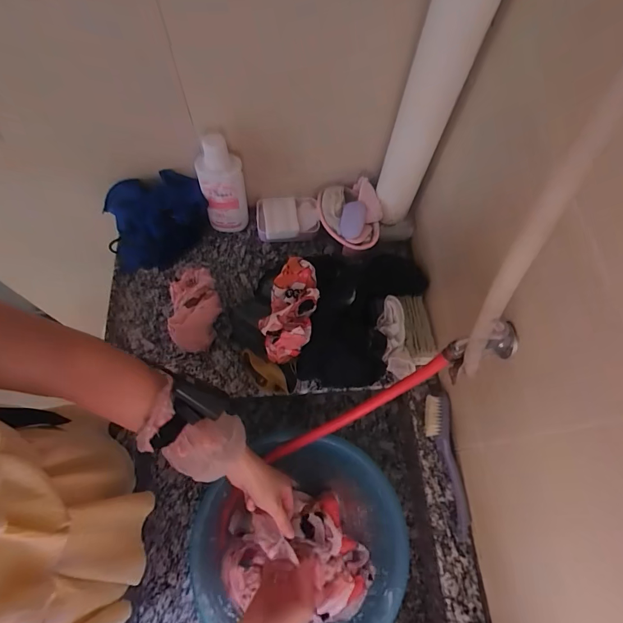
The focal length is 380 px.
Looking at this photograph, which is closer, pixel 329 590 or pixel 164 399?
pixel 164 399

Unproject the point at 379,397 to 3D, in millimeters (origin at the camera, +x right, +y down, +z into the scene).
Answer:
(109, 137, 613)

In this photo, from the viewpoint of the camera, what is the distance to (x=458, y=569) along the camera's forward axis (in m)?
0.585

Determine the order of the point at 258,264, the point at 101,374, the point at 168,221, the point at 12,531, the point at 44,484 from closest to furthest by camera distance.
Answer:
the point at 12,531 → the point at 44,484 → the point at 101,374 → the point at 168,221 → the point at 258,264

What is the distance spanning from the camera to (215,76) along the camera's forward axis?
57.5cm

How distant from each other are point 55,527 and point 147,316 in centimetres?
44.2

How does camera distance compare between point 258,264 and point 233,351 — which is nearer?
point 233,351

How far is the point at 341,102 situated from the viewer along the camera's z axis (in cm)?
59.9

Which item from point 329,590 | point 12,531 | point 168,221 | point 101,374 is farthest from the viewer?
point 168,221

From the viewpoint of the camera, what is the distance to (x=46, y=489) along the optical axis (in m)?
0.316

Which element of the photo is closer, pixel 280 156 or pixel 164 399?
pixel 164 399

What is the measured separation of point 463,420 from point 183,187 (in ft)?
2.098

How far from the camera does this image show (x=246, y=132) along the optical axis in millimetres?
685

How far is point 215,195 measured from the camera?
2.296 feet

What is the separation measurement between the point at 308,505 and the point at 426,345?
1.105 feet

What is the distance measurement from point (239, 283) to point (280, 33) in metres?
0.421

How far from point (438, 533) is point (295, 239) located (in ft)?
1.924

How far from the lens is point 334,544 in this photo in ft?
1.995

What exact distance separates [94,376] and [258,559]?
41.2cm

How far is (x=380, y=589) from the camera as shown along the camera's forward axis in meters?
0.618

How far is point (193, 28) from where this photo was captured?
498 mm

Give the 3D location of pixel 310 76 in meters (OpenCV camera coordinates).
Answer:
(-0.002, -0.334, 0.545)

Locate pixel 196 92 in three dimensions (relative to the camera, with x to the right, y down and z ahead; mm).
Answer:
(-186, -353, 619)
